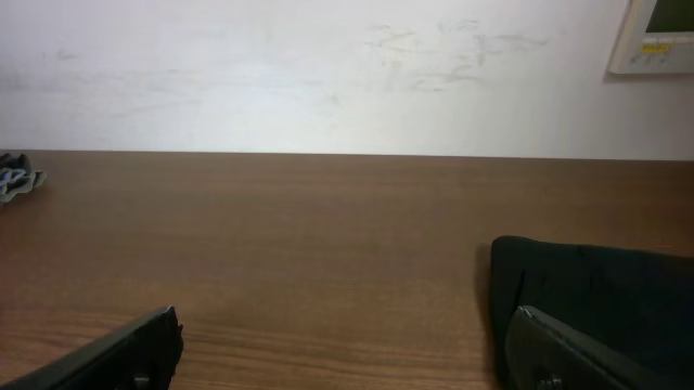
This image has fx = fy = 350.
> I'd like the distance from the camera to the dark fabric located at (615,291). Give it in centimetres.
30.4
> Sideways distance, fingertips to the dark fabric located at (615,291), in centimetres?
23.6 right
